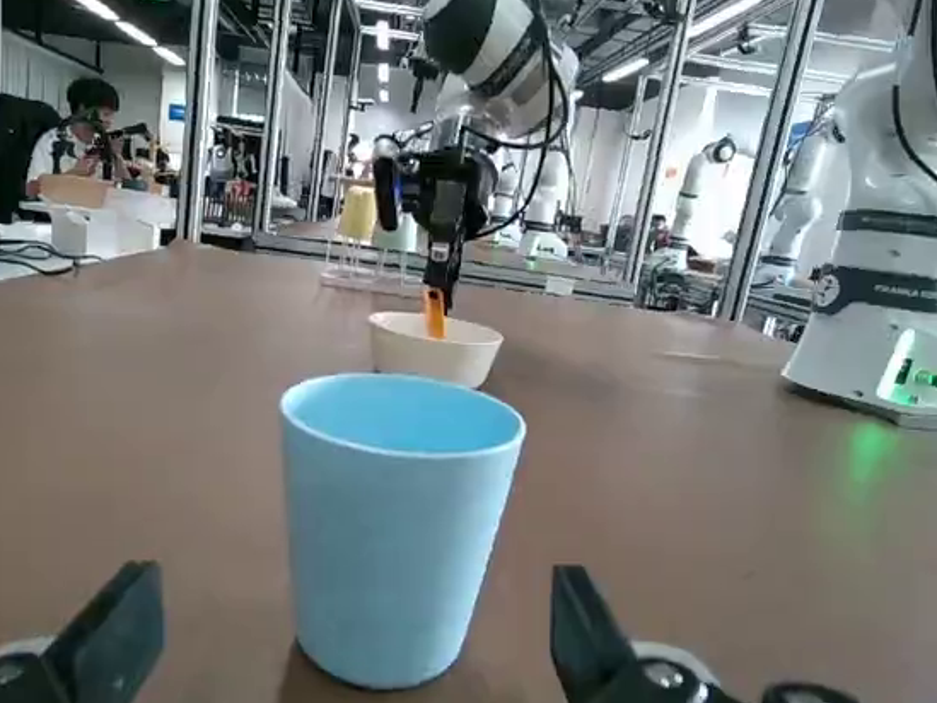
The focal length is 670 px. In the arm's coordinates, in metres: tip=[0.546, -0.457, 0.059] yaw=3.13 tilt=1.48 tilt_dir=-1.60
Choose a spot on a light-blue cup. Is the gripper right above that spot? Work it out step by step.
Light-blue cup: at (398, 463)
Where the gripper would land: below the image
Error right in the image ≈ 0.007 m
Error up in the image ≈ 0.027 m
Image right, in the arm's axes = (cos(yaw), sin(yaw)) = (cos(3.13), sin(3.13)) = (-1.000, 0.012)
Image up, in the arm's axes = (-sin(yaw), cos(yaw)) = (-0.012, -1.000)
Move = error right × image right + error up × image up = 0.007 × (-1.000, 0.012) + 0.027 × (-0.012, -1.000) = (-0.007, -0.027) m
New position = tip + move = (0.546, -0.457) + (-0.007, -0.027) = (0.539, -0.484) m
Length of the move = √((-0.007)² + (-0.027)²) = 0.028 m
Lined up (within 0.02 m)? 0.028 ≥ 0.02, so no
